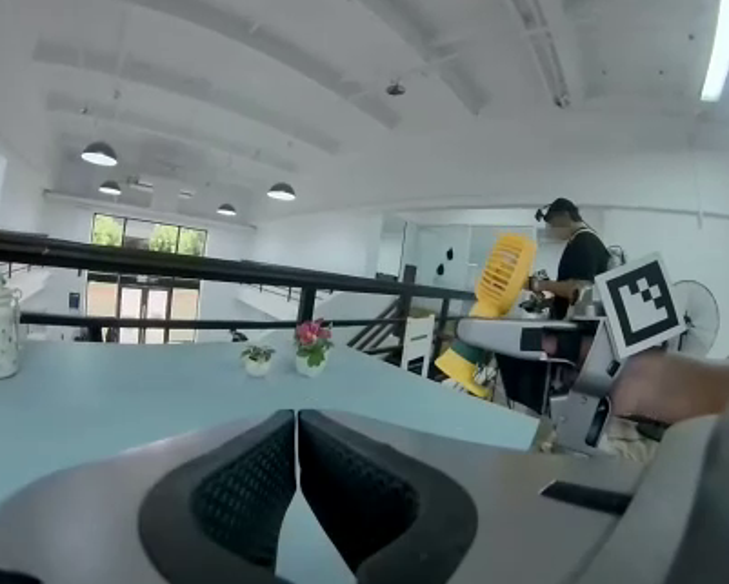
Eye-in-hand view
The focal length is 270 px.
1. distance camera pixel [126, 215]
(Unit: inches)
172.8 in
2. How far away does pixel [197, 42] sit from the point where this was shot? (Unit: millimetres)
2186 mm
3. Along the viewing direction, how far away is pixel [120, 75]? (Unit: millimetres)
2137 mm
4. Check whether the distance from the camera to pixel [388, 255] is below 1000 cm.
yes
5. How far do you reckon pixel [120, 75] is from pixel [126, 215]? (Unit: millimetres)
3280 mm
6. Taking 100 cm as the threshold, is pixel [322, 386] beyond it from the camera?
no
